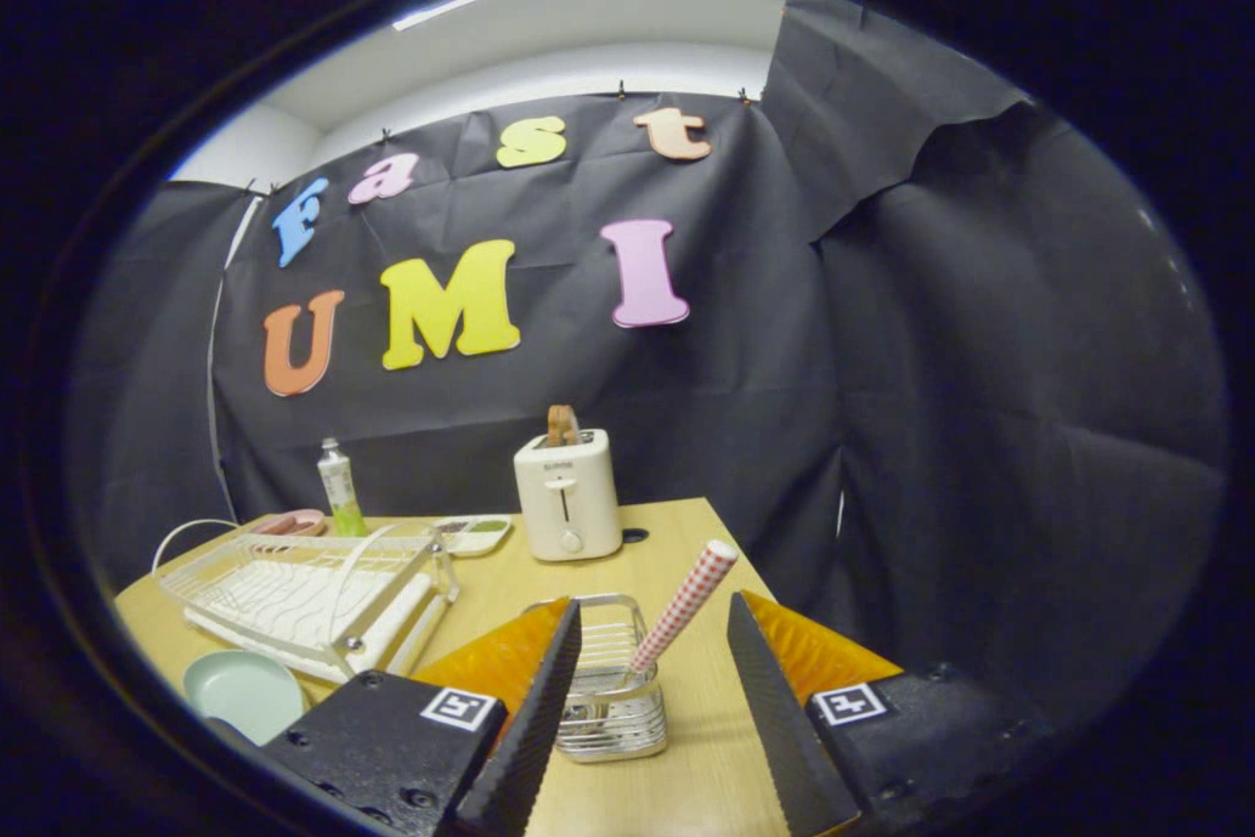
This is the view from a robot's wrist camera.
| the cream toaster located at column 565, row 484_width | 12.1 centimetres |
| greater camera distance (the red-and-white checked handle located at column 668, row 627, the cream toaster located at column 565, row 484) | the cream toaster |
